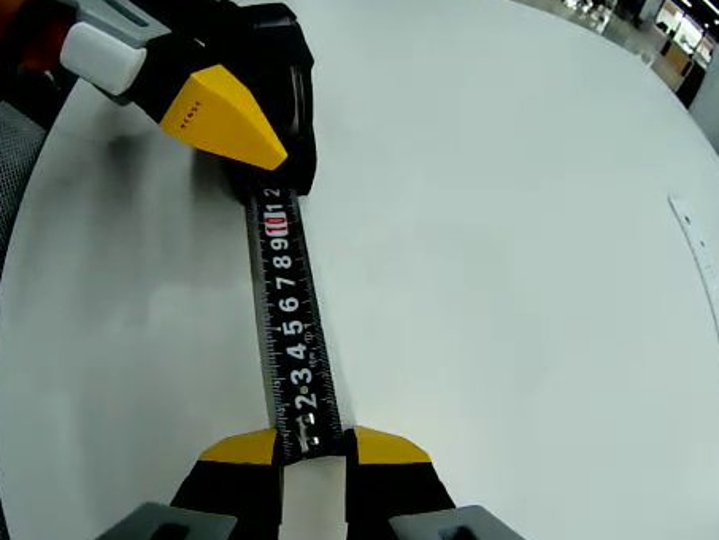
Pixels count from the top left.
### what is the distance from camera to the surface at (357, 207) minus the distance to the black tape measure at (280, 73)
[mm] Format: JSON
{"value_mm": 43}

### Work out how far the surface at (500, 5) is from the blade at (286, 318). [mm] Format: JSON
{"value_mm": 529}

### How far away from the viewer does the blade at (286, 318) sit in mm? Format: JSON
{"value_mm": 125}

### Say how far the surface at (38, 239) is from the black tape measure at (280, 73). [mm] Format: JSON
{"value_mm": 182}

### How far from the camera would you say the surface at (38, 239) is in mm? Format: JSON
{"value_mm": 140}

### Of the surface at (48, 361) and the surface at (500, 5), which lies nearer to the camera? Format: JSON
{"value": "surface at (48, 361)"}

